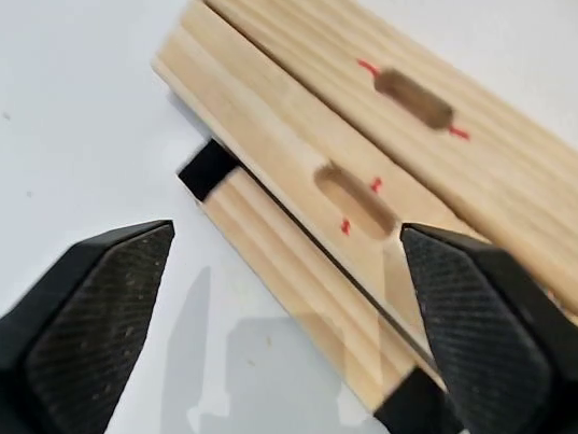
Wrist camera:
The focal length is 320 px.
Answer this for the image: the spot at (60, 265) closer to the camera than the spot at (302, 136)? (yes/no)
Yes

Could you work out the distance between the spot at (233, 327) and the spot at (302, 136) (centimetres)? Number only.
8.3

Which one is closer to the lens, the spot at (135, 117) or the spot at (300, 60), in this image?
spot at (300, 60)

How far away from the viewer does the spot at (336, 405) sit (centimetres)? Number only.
12.0

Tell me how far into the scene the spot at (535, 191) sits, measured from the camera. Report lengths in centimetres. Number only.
10.2

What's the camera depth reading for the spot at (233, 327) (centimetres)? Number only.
13.4

